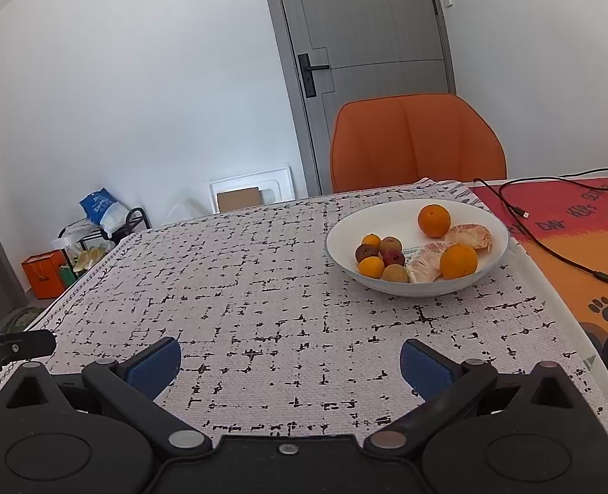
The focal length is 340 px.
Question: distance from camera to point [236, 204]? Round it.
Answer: 1.9 meters

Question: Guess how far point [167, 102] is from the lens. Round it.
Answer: 1.7 meters

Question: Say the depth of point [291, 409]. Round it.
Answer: 0.2 meters

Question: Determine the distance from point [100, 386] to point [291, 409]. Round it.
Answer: 0.2 meters

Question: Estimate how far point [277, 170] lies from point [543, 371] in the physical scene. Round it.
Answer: 1.8 meters

